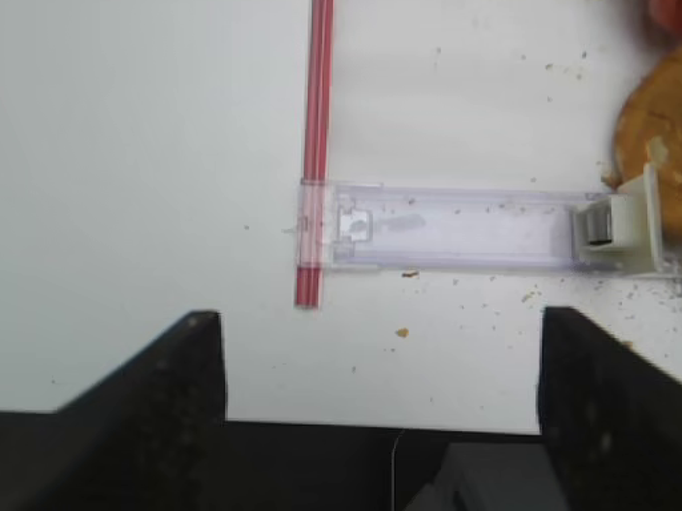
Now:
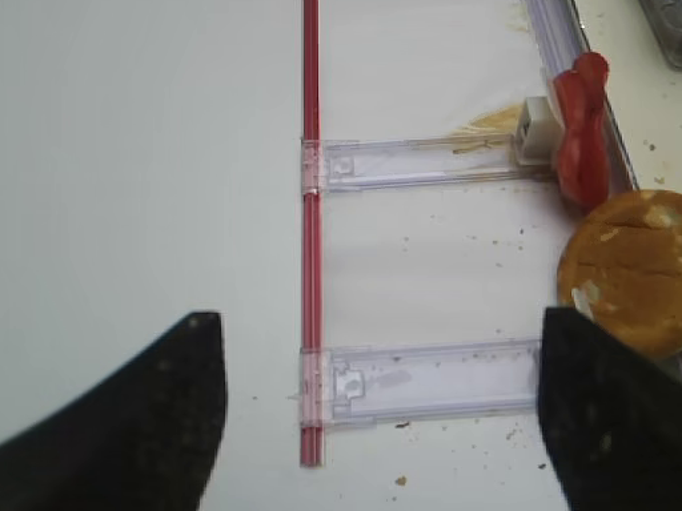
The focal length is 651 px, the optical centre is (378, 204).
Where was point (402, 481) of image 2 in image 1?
[404, 332]
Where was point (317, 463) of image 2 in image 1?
[313, 306]
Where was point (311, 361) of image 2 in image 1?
[312, 195]
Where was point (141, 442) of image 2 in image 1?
on the gripper
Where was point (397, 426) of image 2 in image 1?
[404, 275]
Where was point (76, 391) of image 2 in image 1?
[41, 197]
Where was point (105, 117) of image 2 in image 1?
out of view
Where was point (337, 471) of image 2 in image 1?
[334, 316]
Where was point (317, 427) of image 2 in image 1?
[315, 268]
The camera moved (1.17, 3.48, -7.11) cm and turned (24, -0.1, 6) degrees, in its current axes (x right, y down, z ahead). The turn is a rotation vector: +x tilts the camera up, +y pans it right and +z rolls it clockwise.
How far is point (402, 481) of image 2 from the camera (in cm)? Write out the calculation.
Same point in image 1: (404, 332)
Lens distortion: small
Without the rotation = (404, 332) rotated by (-24, 0.1, -6) degrees = (443, 657)
Disparity in y = 657 - 481 = 176 px
Pixels from centre = 657 - 204 = 453 px
Depth = (focal length * move down - pixels from centre * move ahead) / disparity = (651 * 3.48 - 453 * (-7.11)) / 176 = (2265.48 - (-3220.83)) / 176 = 5486.31 / 176 = 31.2 cm
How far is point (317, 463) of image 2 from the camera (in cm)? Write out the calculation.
Same point in image 1: (313, 306)
Lens distortion: small
Without the rotation = (313, 306) rotated by (-24, 0.1, -6) degrees = (332, 633)
Disparity in y = 633 - 463 = 170 px
Pixels from centre = 633 - 204 = 429 px
Depth = (focal length * move down - pixels from centre * move ahead) / disparity = (651 * 3.48 - 429 * (-7.11)) / 170 = (2265.48 - (-3050.19)) / 170 = 5315.67 / 170 = 31.3 cm
